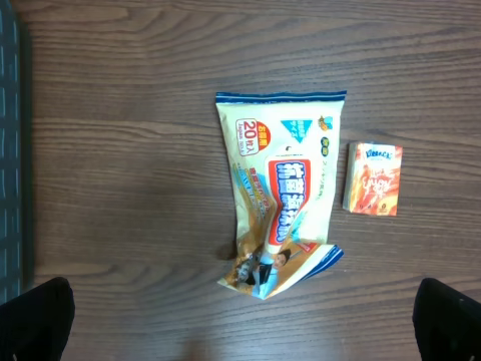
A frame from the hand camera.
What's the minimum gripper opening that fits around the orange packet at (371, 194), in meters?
0.054 m

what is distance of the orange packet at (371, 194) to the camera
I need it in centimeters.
34.0 cm

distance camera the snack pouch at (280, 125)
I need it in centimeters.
32.7 cm

